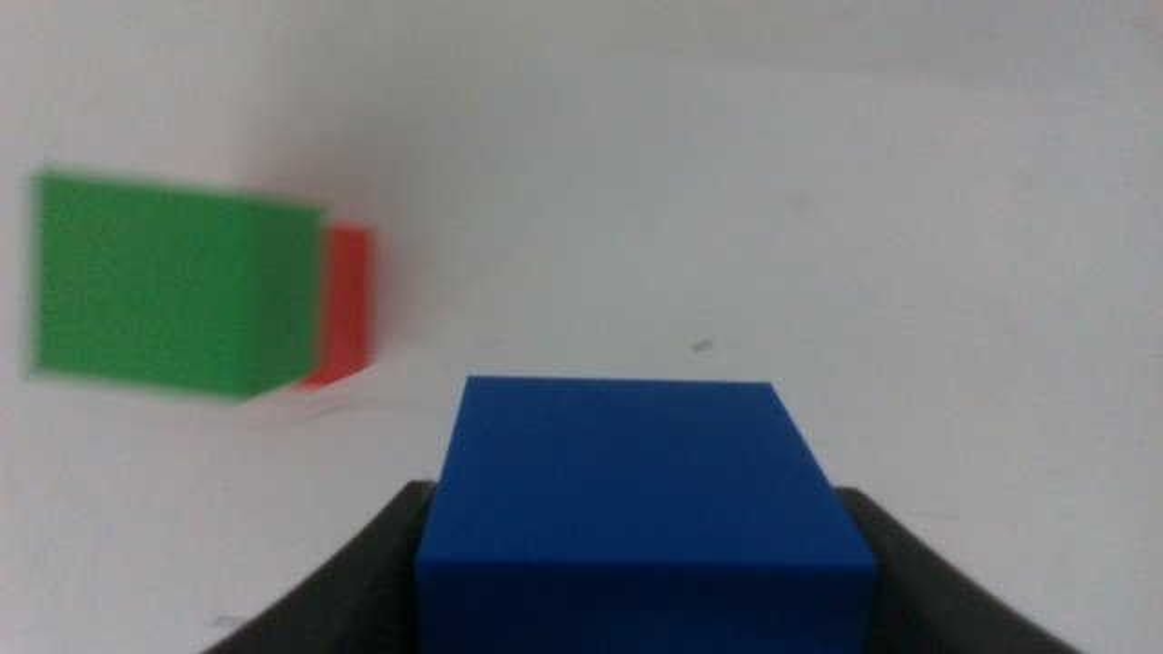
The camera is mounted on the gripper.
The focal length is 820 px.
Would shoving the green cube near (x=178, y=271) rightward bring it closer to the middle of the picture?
yes
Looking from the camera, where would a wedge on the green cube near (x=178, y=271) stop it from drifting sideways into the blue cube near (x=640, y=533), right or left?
right
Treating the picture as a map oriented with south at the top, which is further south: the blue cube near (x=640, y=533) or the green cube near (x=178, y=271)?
the green cube
